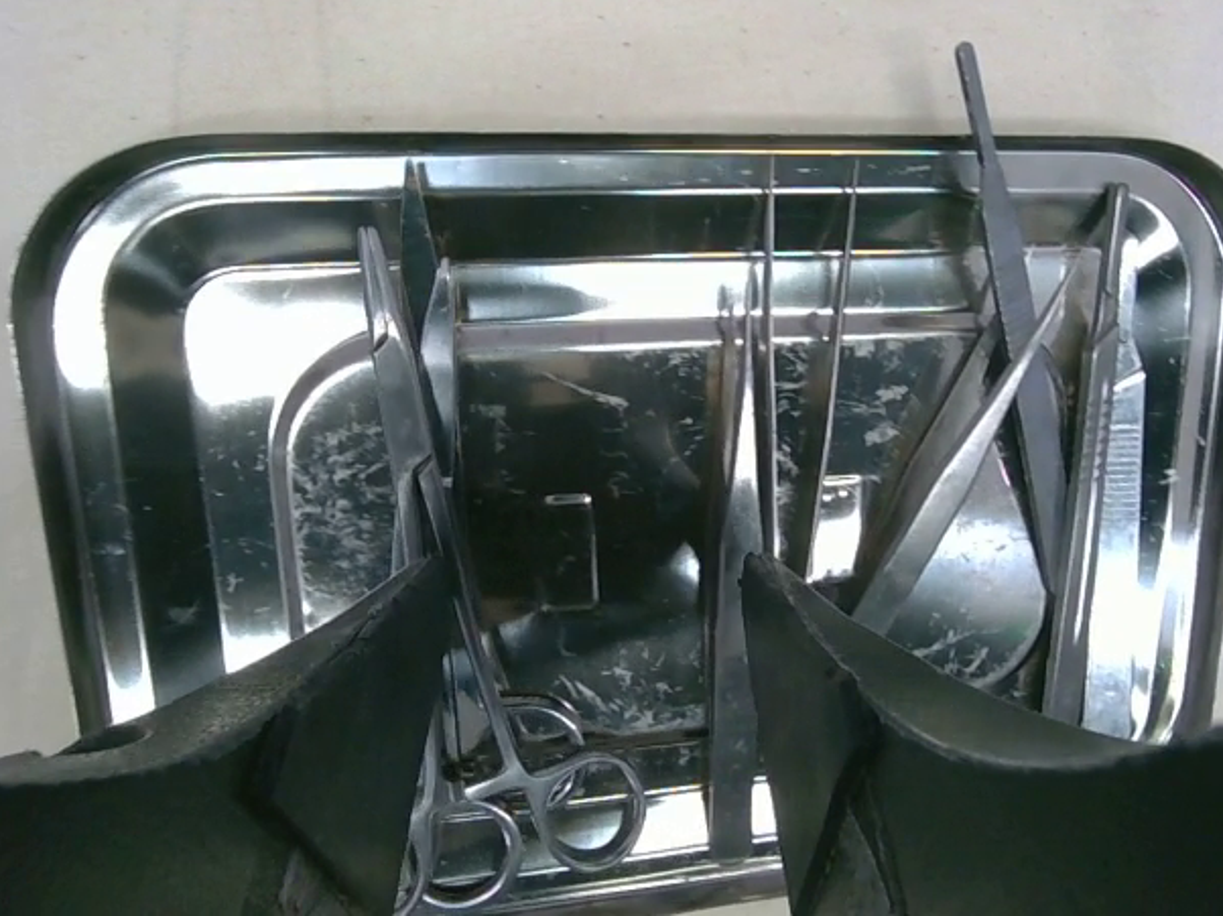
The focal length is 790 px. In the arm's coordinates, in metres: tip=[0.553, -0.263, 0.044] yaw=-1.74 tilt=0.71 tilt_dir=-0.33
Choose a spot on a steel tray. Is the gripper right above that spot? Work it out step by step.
Steel tray: at (191, 321)
Going straight down, the gripper lands at: (589, 542)
Gap right in the picture: about -0.074 m
Gap up in the picture: about 0.044 m
Picture right, in the arm's axes = (cos(yaw), sin(yaw)) = (cos(-1.74), sin(-1.74)) = (-0.168, -0.986)
Picture up, in the arm's axes = (-sin(yaw), cos(yaw)) = (0.986, -0.168)
Move = gap right * picture right + gap up * picture up = -0.074 * (-0.168, -0.986) + 0.044 * (0.986, -0.168) = (0.056, 0.066) m
Target = tip + move = (0.553, -0.263) + (0.056, 0.066) = (0.609, -0.197) m
Length of the move = sqrt(0.056^2 + 0.066^2) = 0.087 m
Lined up (within 0.02 m)? 0.087 >= 0.02, so no
